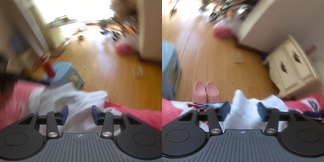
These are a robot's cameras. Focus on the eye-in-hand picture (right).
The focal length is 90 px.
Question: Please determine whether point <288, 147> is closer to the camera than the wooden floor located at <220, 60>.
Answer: Yes.

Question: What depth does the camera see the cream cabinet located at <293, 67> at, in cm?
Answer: Roughly 82.6 centimetres.

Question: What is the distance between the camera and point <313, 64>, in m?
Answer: Roughly 0.862 metres.

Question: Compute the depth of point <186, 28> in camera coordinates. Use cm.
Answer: Roughly 85.4 centimetres.

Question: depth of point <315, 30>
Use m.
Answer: Roughly 0.876 metres.

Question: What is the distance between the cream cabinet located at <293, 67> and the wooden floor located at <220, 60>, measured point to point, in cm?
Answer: Roughly 72.5 centimetres.

